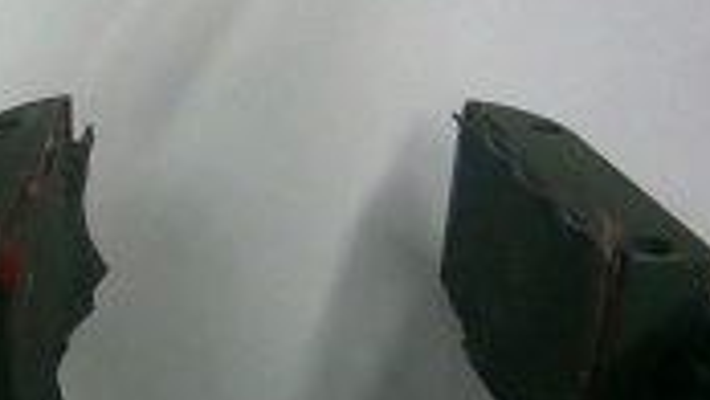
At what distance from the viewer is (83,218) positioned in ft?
0.340

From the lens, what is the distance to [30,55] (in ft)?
0.385

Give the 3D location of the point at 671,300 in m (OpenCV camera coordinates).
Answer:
(0.022, 0.007, 0.070)

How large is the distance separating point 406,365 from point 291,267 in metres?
0.018

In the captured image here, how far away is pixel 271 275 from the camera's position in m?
0.111

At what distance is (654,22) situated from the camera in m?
0.134

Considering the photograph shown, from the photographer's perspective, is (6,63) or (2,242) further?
(6,63)

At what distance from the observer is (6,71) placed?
0.116 metres

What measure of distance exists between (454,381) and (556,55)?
0.160 feet

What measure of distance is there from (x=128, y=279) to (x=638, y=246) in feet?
0.200

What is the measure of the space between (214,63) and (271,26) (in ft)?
0.033

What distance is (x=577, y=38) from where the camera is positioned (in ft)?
0.430

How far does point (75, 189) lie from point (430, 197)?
0.155 ft

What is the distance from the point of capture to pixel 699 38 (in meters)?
0.134

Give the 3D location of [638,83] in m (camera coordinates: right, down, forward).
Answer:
(0.038, -0.016, 0.129)

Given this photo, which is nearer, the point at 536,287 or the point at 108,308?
the point at 536,287

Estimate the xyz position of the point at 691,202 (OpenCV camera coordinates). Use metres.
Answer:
(0.042, 0.000, 0.123)

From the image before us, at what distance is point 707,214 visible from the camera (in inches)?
4.83

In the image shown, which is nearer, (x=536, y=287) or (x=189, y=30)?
(x=536, y=287)

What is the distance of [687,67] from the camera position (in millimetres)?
132
